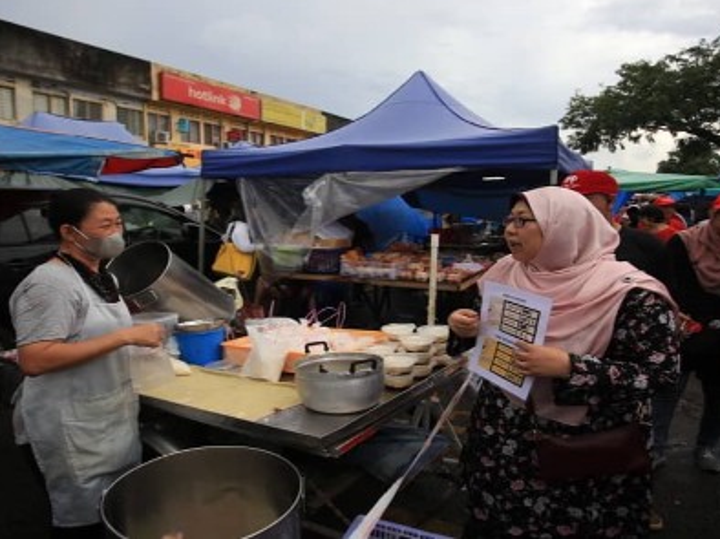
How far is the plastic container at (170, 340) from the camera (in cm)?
294.7
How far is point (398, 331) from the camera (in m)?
2.912
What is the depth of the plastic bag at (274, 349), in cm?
256.9
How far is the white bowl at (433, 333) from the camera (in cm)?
276.0
